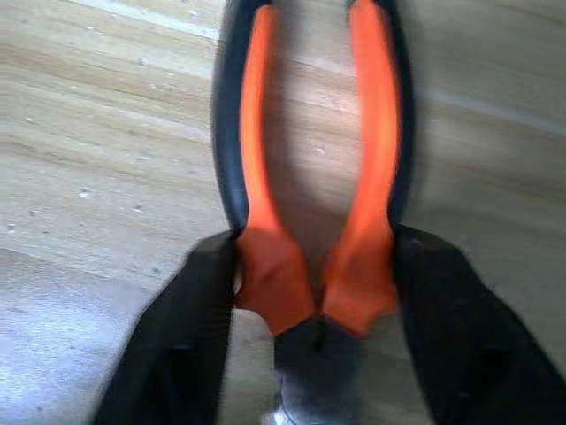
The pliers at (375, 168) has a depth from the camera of nine centimetres.
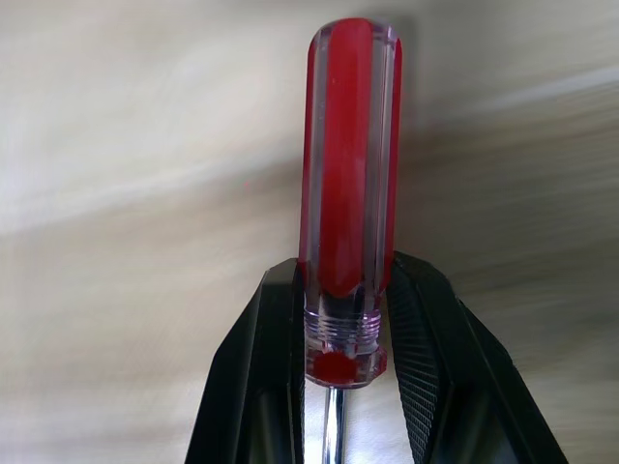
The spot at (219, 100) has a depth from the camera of twelve centimetres.
